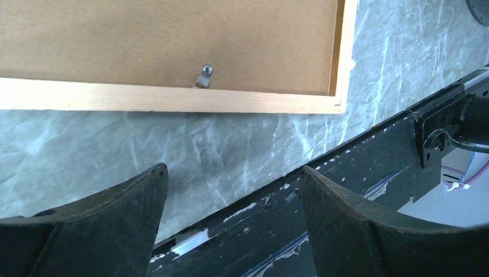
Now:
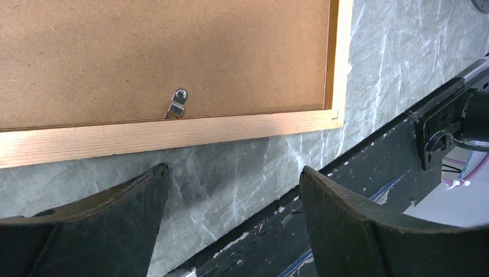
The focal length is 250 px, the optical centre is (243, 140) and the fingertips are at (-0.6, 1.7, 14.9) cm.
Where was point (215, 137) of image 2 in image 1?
[234, 107]
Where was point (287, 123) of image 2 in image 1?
[295, 104]
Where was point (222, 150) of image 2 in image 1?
[237, 124]
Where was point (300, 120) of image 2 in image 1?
[307, 103]
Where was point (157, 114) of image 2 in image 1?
[187, 83]
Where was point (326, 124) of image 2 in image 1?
[329, 109]
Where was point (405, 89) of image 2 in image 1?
[406, 89]
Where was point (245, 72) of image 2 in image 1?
[262, 56]
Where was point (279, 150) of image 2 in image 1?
[287, 131]
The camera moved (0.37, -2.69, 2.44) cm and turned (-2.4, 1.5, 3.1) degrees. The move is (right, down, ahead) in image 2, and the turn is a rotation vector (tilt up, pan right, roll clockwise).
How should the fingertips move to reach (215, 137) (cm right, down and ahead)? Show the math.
Match in image 1: (234, 107)
Lens distortion: small
Without the rotation = (234, 107) rotated by (2.4, -1.5, -3.1) degrees = (225, 97)
Parallax in y = 97 − 137 = -40 px
Pixels from centre = 97 − 140 = -43 px
Depth = (focal length × move down − pixels from centre × move ahead) ÷ parallax = (250 × (-2.69) − (-43) × 2.44) ÷ (-40) = (-672.5 − (-104.92)) ÷ (-40) = -567.58 ÷ (-40) = 14.2 cm
Right of the camera = (x − centre x) × depth ÷ focal length = (215 − 243) × 14.2 ÷ 250 = -1.6 cm
Down from the camera = (y − centre y) × depth ÷ focal length = (137 − 140) × 14.2 ÷ 250 = -0.2 cm
From the fingertips = (right, down, depth) − fingertips = (-1.6, -0.2, 14.2) − (-0.6, 1.7, 14.9) = (-1.0, -1.9, -0.7) cm
Would the fingertips close on that exact spot? maybe
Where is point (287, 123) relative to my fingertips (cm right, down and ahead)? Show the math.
Match in image 1: (295, 104)
Lens distortion: small
Without the rotation = (295, 104) rotated by (2.4, -1.5, -3.1) degrees = (286, 91)
Parallax in y = 91 − 123 = -32 px
Pixels from centre = 91 − 140 = -49 px
Depth = (focal length × move down − pixels from centre × move ahead) ÷ parallax = (250 × (-2.69) − (-49) × 2.44) ÷ (-32) = (-672.5 − (-119.56)) ÷ (-32) = -552.94 ÷ (-32) = 17.3 cm
Right of the camera = (x − centre x) × depth ÷ focal length = (287 − 243) × 17.3 ÷ 250 = 3.0 cm
Down from the camera = (y − centre y) × depth ÷ focal length = (123 − 140) × 17.3 ÷ 250 = -1.2 cm
From the fingertips = (right, down, depth) − fingertips = (3.0, -1.2, 17.3) − (-0.6, 1.7, 14.9) = (3.6, -2.9, 2.4) cm
Would the fingertips close on that exact spot? no
